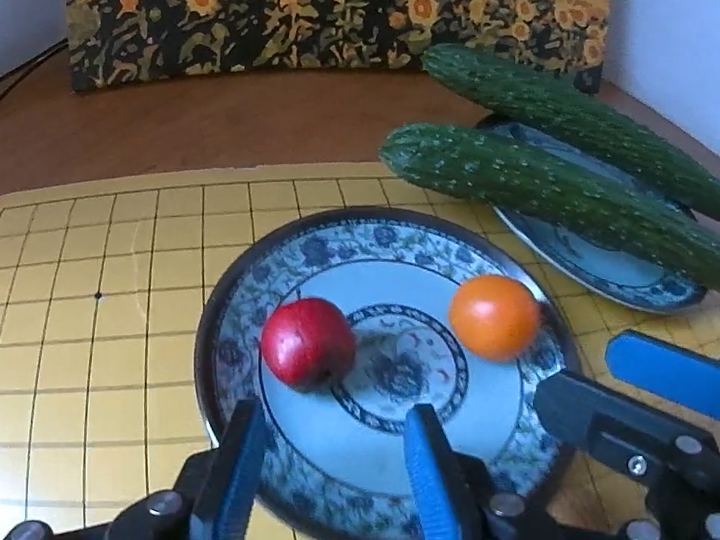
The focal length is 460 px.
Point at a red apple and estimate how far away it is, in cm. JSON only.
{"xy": [307, 341], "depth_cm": 14.6}
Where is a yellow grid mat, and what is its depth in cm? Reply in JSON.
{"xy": [63, 309], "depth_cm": 17.6}
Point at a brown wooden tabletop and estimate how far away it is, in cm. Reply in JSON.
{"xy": [215, 134], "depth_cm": 26.7}
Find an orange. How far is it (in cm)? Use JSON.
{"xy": [493, 316], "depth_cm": 15.7}
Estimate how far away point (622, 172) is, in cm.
27.3
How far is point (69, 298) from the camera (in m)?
0.179
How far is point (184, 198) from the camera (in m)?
0.224
